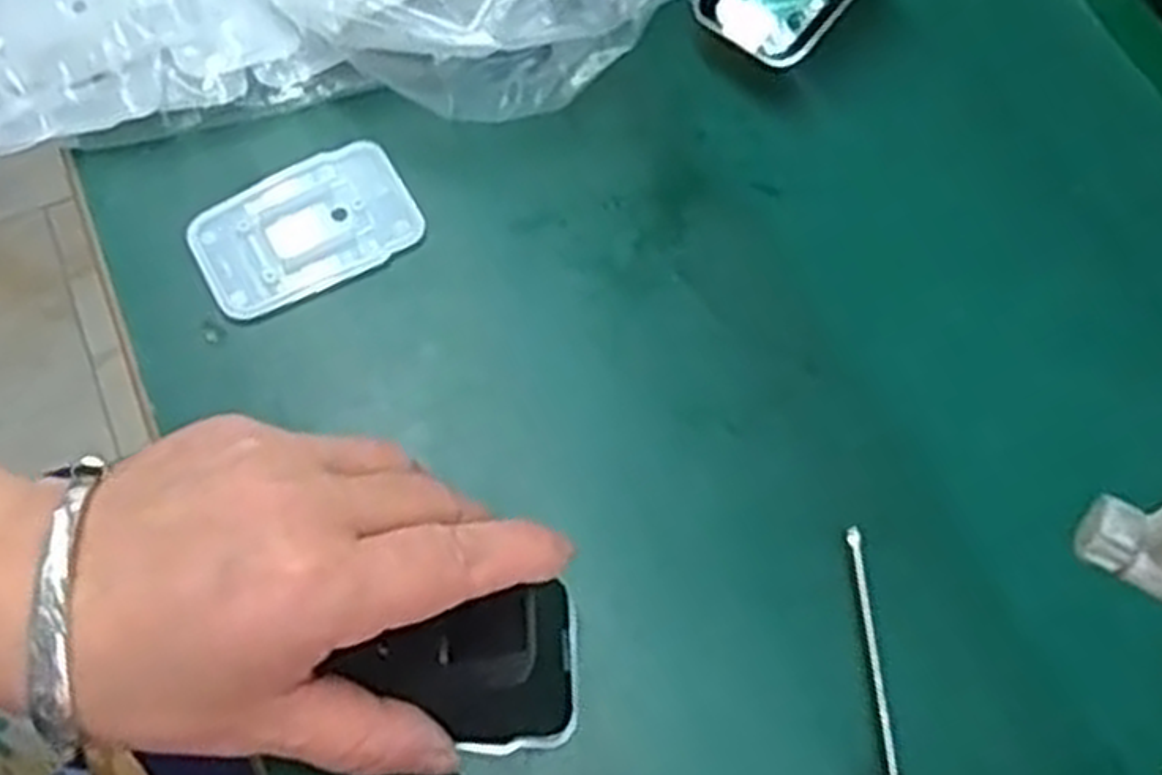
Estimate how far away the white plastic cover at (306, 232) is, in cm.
40.0
